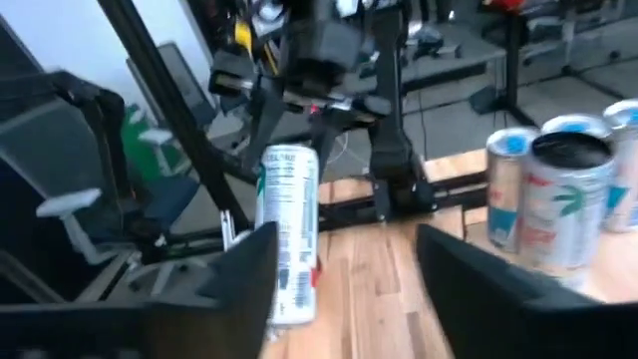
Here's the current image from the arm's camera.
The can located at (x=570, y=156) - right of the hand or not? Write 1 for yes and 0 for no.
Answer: 1
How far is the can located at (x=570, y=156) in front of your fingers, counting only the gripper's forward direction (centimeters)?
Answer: 14.3 centimeters
